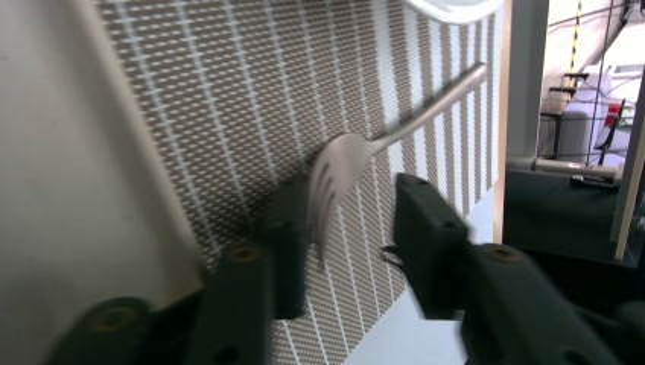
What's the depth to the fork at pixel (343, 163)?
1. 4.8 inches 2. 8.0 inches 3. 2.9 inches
1
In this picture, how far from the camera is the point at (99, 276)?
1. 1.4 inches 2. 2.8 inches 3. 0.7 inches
2
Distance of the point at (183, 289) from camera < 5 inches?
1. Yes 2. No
1
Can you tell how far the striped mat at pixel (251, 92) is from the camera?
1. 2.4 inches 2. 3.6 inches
2
